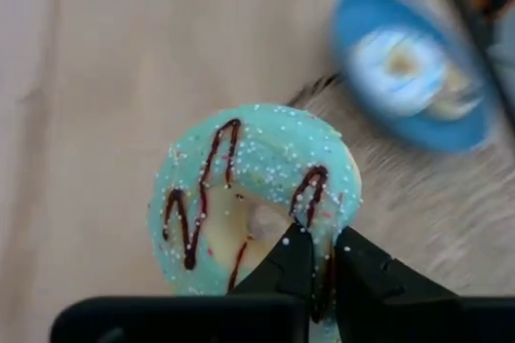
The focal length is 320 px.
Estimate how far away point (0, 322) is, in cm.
14.0
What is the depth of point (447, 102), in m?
0.31
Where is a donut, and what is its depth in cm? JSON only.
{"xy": [395, 62], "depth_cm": 26.7}
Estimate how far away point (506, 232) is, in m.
0.31
